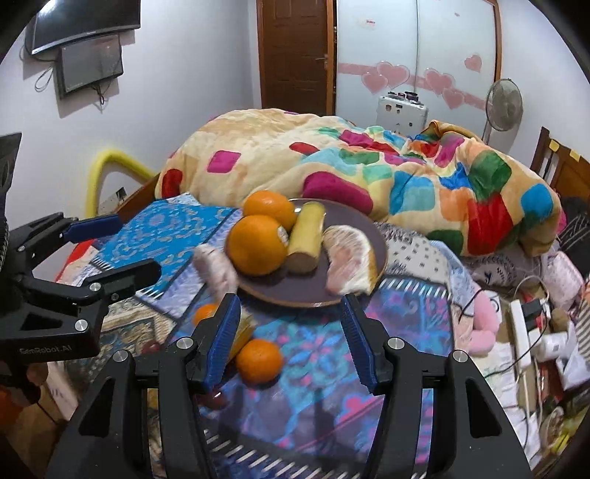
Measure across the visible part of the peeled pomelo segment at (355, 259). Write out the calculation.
Actual span: about 5.0 cm
Endpoints: (329, 261), (375, 258)
Span in pixels = sqrt((375 - 329)^2 + (261 - 258)^2) = 46 px
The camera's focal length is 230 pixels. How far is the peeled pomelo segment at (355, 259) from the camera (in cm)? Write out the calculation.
Depth = focal length * actual span / span in pixels = 230 * 5.0 / 46 = 25.0 cm
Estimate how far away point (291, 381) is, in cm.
16.4
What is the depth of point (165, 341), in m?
0.188
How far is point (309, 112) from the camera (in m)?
2.312
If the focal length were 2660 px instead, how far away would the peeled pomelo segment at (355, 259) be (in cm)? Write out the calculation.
Depth = focal length * actual span / span in pixels = 2660 * 5.0 / 46 = 289.1 cm
